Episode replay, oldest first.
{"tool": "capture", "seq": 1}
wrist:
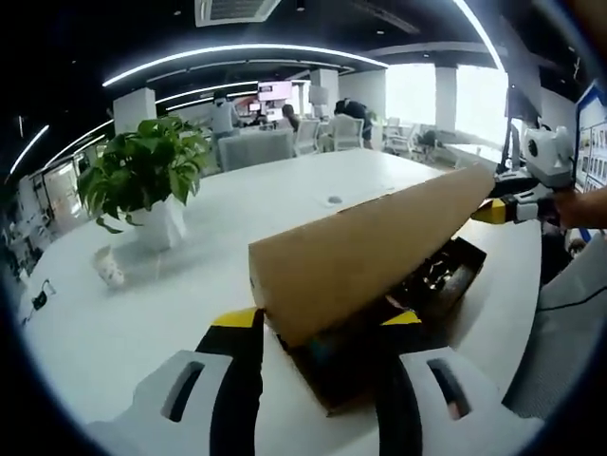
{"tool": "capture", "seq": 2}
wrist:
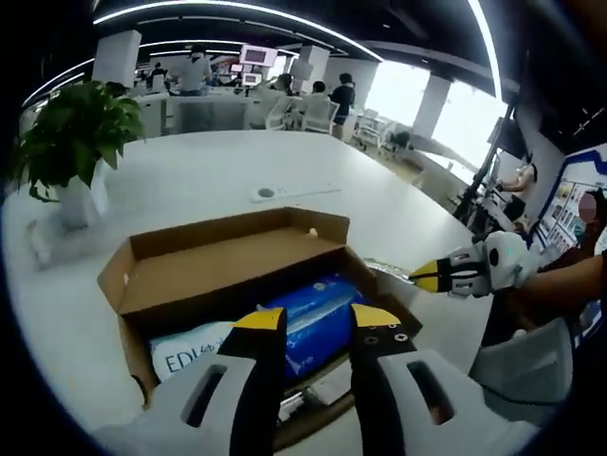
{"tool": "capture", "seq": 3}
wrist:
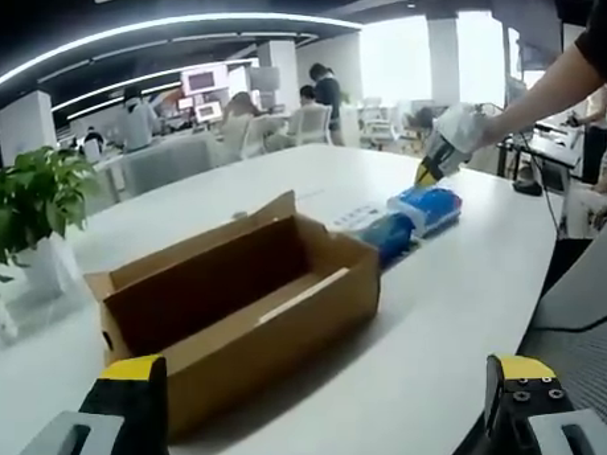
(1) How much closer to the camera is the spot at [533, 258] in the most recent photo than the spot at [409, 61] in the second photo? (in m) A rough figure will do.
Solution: 3.3 m
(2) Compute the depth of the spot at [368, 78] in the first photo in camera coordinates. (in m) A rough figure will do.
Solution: 5.0 m
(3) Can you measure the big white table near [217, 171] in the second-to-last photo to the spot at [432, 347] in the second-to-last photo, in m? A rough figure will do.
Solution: 0.6 m
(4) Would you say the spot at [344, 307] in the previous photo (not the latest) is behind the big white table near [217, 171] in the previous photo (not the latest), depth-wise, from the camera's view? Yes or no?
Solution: No
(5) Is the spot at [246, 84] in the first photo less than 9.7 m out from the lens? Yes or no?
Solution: Yes
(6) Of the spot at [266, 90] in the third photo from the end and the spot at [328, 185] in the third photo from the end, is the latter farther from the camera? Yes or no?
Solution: No
